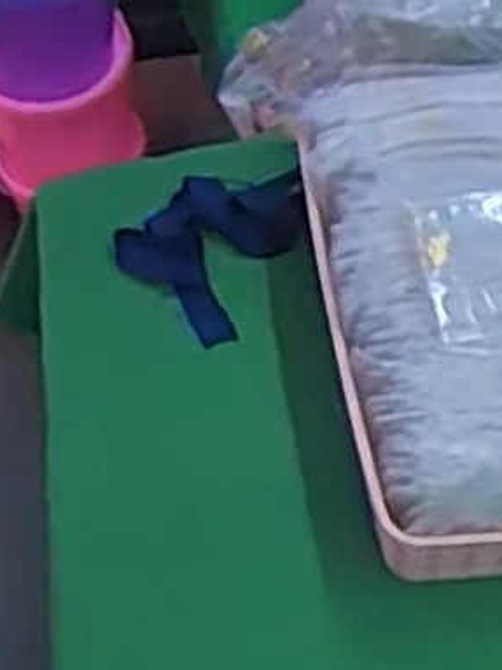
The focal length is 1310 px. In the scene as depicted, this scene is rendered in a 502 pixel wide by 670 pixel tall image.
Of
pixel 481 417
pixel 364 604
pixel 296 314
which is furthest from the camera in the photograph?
pixel 296 314

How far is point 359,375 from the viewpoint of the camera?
2.501 feet

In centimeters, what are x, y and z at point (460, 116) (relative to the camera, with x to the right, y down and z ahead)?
(13.6, -14.2, 85.7)

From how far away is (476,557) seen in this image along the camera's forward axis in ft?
2.576

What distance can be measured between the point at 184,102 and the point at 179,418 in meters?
1.069

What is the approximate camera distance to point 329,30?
1033mm

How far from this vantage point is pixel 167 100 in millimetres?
1866

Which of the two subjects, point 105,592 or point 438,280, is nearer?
point 438,280

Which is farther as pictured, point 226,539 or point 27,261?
point 27,261

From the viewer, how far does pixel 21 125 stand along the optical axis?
1.811m

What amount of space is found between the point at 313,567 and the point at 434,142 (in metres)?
0.281

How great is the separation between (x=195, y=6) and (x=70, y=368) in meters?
0.952

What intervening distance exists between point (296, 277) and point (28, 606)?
2.555 ft

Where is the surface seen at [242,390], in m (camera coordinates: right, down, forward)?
(-0.006, 0.037, 0.873)

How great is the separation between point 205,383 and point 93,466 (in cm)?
9.4

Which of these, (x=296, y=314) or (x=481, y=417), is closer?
(x=481, y=417)

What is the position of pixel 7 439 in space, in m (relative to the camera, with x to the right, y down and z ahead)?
(-0.306, 0.132, 1.641)

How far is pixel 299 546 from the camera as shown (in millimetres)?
827

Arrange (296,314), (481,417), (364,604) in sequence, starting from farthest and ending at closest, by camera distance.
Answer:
(296,314)
(364,604)
(481,417)

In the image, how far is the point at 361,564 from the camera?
2.662 feet

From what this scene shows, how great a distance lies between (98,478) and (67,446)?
32 mm

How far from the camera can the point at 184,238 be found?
3.095ft

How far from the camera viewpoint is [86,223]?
3.045 ft
